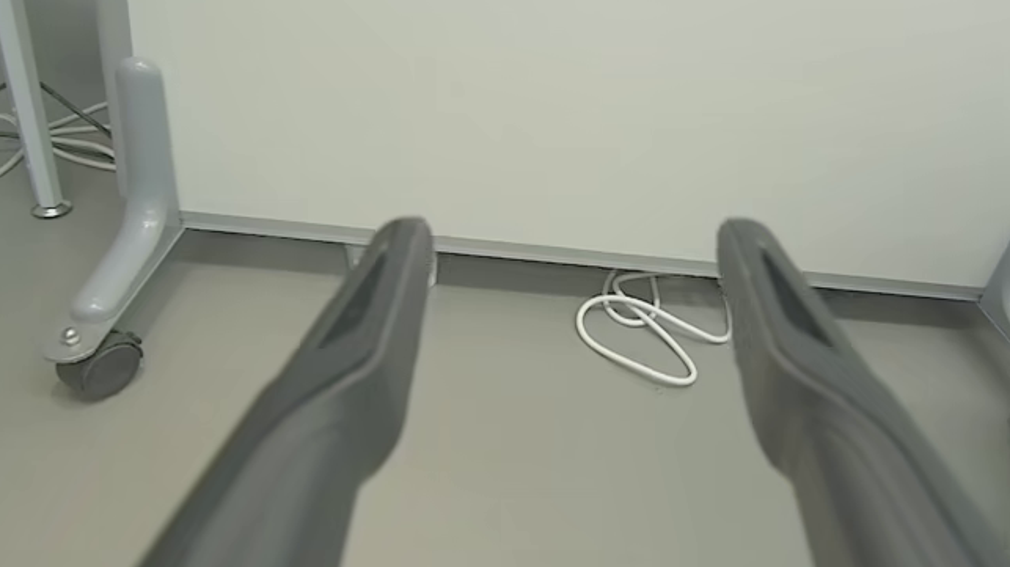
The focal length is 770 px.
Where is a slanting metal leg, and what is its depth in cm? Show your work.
Location: (151, 220)
Opposite edges: (96, 352), (164, 92)
Apparent size = sqrt((164 - 96)^2 + (352 - 92)^2) = 269 px
Real size: about 24.5 cm
Distance from the camera = focal length * real size / apparent size = 770 * 24.5 / 269 = 70.1 cm
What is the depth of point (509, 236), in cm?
83.1
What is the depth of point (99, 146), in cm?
98.7
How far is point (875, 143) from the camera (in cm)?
80.1
